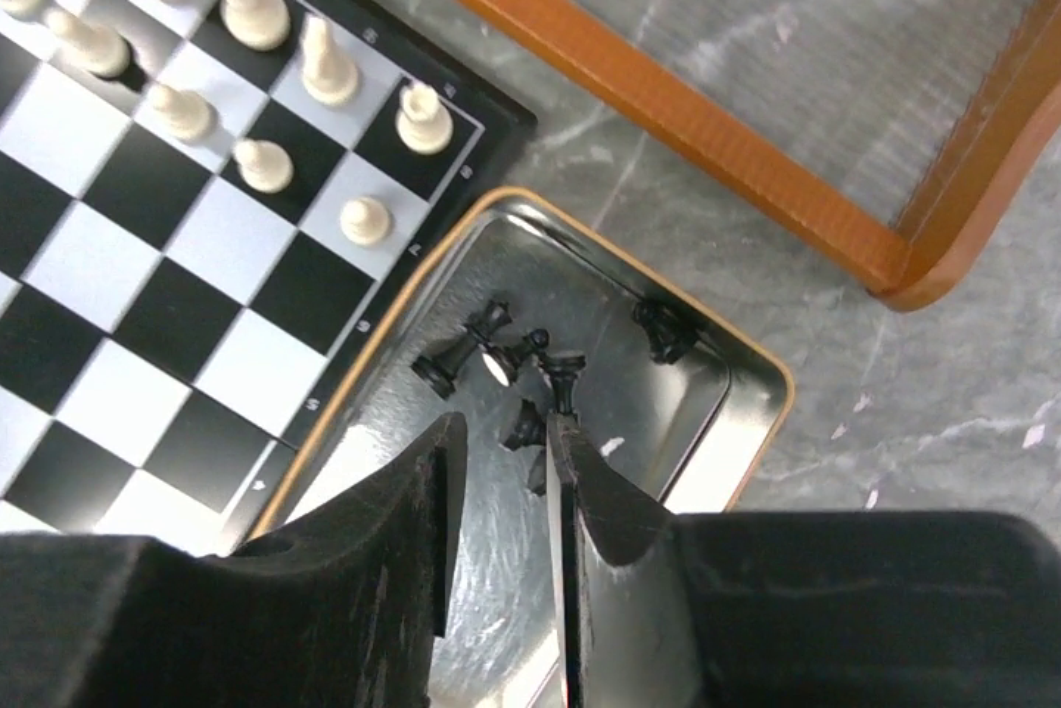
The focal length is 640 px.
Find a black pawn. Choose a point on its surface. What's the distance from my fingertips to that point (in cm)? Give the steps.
Where the fingertips would meet: pixel (505, 431), depth ≈ 14.9 cm
Black pawn: pixel (438, 368), depth ≈ 22.0 cm
Forward = object depth − fingertip depth = 22.0 − 14.9 = 7.1 cm
Right of the fingertips ≈ -2.6 cm
Down from the fingertips ≈ -1.3 cm
Total distance = √(forward² + right² + down²) = √(7.1² + (-2.6)² + (-1.3)²) = 7.7 cm
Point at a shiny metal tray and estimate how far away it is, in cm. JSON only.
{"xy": [685, 416], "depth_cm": 24.6}
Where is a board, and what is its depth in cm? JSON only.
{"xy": [139, 303], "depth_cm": 21.0}
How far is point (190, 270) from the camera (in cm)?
21.1
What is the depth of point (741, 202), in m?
0.247
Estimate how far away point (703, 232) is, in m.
0.246
